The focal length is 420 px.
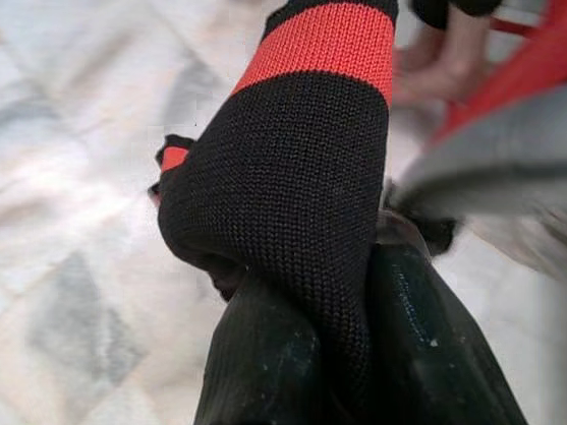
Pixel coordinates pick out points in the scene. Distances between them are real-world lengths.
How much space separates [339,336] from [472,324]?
2.0cm

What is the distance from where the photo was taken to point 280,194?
6.4 centimetres

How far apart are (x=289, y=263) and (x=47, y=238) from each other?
831 millimetres

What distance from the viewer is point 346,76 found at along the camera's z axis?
8.0 centimetres

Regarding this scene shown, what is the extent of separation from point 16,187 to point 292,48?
0.88 meters

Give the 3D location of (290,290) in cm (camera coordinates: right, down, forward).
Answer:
(0.1, 1.2, 6.1)

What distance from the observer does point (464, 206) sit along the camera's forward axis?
33.9 cm

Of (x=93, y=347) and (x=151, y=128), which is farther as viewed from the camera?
(x=151, y=128)

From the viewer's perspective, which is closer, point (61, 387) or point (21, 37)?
point (61, 387)

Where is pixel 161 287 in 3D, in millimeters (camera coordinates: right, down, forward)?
(-218, 134, 745)

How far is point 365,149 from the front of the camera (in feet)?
0.24

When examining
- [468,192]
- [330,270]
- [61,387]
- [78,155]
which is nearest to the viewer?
[330,270]

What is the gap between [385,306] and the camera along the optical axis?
0.06 metres

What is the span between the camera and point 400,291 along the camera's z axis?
2.40 inches

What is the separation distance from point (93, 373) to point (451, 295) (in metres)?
0.77

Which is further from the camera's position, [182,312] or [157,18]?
[157,18]

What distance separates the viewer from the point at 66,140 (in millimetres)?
836

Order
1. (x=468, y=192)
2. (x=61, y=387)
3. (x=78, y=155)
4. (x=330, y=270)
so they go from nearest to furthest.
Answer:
(x=330, y=270)
(x=468, y=192)
(x=61, y=387)
(x=78, y=155)

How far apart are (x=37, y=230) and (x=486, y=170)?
77.0 centimetres

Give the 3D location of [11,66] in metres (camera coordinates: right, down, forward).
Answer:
(-0.571, -0.307, 0.878)

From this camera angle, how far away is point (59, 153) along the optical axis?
82.8cm

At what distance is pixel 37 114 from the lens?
0.85 m

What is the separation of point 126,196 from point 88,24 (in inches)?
16.33
